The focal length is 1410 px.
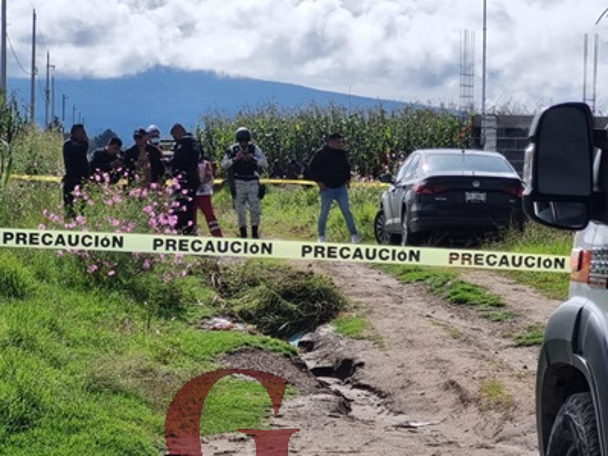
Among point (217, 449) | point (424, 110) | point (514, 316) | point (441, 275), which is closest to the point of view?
point (217, 449)

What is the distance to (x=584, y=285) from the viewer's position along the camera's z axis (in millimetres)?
5061

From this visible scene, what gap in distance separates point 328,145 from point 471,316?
5.99 metres

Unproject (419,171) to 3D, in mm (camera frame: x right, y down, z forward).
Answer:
(1656, -806, 20176)

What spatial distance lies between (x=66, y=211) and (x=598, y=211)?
12164mm

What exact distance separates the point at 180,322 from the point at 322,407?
3.56 metres

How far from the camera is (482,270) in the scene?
18540 mm

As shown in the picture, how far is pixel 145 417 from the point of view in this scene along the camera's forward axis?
9.44 m

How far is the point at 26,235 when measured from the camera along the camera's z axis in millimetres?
12179

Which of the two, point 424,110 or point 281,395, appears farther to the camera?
point 424,110

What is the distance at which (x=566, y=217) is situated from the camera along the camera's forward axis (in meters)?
4.74

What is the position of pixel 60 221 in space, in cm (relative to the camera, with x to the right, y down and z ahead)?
(-256, -6, 1484)

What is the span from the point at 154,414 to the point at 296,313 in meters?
5.95

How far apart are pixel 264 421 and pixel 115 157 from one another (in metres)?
9.86

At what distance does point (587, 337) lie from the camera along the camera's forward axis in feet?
16.0

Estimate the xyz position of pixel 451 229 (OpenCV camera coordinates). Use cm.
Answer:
(206, 2, 1966)

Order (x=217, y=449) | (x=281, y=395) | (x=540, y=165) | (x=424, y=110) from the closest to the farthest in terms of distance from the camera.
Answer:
(x=540, y=165)
(x=217, y=449)
(x=281, y=395)
(x=424, y=110)

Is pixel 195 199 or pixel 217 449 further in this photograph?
pixel 195 199

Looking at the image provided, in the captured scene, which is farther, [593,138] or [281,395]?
[281,395]

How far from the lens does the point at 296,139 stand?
43.7 meters

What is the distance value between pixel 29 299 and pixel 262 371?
84.8 inches

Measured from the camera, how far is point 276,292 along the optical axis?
625 inches

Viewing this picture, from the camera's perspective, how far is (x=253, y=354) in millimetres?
12756
